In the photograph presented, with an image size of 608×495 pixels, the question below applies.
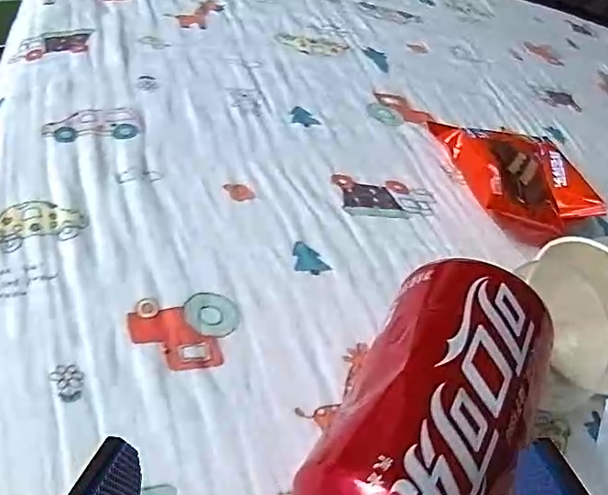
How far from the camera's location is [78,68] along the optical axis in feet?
1.011

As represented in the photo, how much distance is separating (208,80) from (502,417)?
255 mm

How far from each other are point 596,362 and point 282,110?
0.216 m

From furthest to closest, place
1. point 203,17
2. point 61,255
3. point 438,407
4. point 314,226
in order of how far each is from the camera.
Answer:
1. point 203,17
2. point 314,226
3. point 61,255
4. point 438,407

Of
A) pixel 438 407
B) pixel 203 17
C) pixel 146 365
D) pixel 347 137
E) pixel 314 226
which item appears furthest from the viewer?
pixel 203 17

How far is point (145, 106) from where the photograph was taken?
29.9 cm

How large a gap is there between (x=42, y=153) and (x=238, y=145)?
0.336 ft

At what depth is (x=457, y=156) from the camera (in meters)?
0.312

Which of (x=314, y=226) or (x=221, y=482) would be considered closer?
(x=221, y=482)

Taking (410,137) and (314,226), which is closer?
(314,226)

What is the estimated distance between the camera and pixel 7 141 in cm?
26.2

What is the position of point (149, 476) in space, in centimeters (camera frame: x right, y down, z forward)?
(-5.5, 7.9, 18.2)

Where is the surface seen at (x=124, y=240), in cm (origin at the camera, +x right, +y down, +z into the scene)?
(-7.9, -0.4, 24.0)

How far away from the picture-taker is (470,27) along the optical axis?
0.465 meters

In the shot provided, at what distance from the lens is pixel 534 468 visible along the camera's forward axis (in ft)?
0.339

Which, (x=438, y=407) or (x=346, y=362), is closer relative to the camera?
(x=438, y=407)

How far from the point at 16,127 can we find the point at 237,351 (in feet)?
0.565

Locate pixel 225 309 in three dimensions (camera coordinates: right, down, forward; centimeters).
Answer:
(-3.2, 2.5, 23.1)

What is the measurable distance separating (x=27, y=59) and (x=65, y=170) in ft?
0.359

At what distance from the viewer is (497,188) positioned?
0.274 metres

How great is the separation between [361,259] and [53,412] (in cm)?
15.2

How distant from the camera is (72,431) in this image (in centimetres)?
18.4

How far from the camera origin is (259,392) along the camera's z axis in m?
0.211
